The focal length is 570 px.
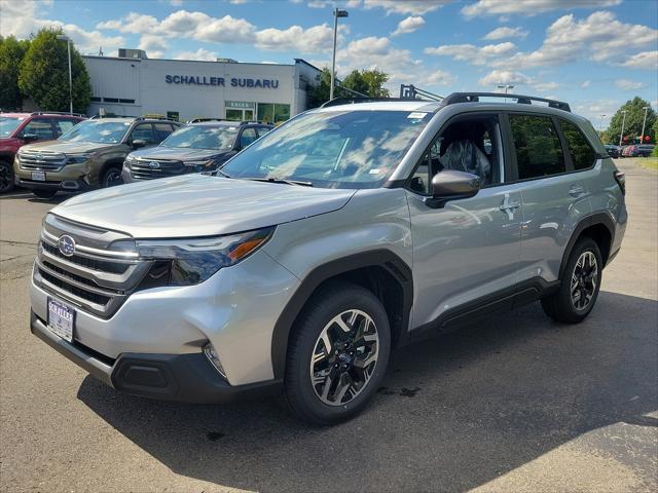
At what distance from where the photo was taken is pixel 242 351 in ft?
8.66

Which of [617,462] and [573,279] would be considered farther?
[573,279]

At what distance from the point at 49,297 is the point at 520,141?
3.41m

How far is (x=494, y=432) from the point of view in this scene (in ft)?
10.6

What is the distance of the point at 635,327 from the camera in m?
5.26

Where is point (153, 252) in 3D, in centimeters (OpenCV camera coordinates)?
(-79, 3, 260)

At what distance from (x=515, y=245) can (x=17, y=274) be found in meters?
5.15

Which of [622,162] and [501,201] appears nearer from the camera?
[501,201]

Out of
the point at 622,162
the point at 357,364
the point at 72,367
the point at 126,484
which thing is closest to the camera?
the point at 126,484

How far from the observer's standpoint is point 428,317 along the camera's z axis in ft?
11.8

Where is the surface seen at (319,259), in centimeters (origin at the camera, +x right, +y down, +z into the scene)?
(-5, 6, 285)

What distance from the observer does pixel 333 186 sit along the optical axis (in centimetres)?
338

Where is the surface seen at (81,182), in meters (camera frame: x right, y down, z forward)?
(-4.91, -1.27, 11.38)

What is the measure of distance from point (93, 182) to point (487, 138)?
939cm

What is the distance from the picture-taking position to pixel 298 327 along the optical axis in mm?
2898

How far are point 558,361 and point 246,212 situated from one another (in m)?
2.87

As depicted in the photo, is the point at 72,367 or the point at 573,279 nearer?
the point at 72,367

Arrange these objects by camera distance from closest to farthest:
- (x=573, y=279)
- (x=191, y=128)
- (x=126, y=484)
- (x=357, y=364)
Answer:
(x=126, y=484) → (x=357, y=364) → (x=573, y=279) → (x=191, y=128)

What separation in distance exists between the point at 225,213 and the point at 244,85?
46.8 meters

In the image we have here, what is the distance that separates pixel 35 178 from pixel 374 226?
33.9ft

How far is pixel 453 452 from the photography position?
3.02m

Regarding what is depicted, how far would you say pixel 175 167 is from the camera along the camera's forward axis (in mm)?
10406

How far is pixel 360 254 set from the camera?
120 inches
